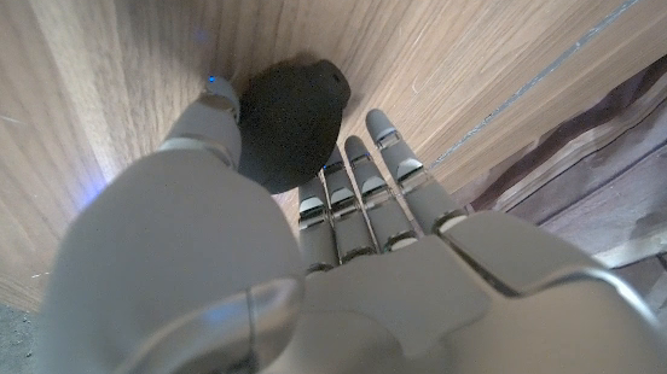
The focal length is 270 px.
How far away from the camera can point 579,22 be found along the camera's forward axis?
8.31 inches

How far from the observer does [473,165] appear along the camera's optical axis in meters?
0.486

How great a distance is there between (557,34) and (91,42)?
0.980 feet

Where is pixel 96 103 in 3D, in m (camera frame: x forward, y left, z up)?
(0.124, 0.105, 0.034)

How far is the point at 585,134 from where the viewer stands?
1.410 feet

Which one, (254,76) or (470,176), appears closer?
(254,76)

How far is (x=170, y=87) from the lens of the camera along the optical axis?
0.428 ft

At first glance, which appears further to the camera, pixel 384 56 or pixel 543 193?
pixel 543 193

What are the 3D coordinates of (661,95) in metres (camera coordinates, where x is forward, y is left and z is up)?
(0.366, -0.457, 0.116)

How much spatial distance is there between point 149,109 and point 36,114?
1.54 inches

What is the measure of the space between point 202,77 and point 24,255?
0.202 metres

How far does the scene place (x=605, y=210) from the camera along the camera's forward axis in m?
0.411

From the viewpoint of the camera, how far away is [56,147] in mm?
136

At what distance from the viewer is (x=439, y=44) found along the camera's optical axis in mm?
173

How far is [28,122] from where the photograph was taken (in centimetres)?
12.1

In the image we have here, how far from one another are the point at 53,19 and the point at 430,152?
32.7 cm

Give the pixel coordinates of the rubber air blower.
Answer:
(290, 120)

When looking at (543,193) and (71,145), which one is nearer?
(71,145)
